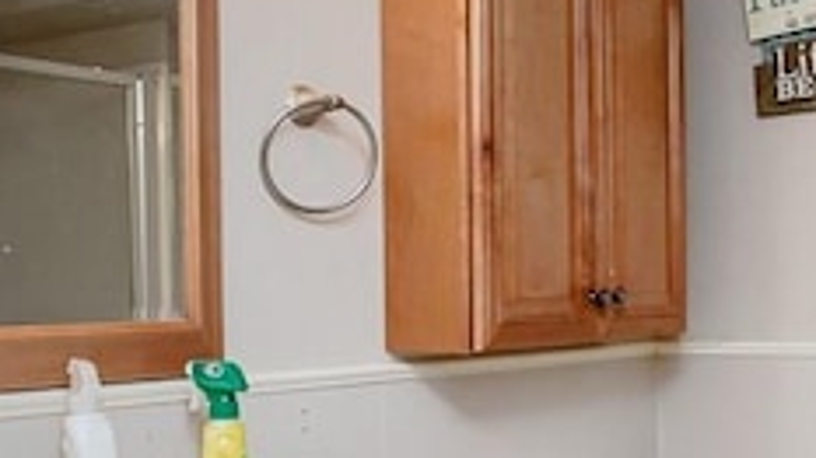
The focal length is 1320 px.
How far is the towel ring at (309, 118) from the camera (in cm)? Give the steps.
Edge pixels: (311, 87), (311, 222)
Physical size ~ 19.2 cm
Size in pixels = 222 - 87 = 135 px
Depth = focal length * physical size / size in pixels = 1320 * 19.2 / 135 = 187.7 cm
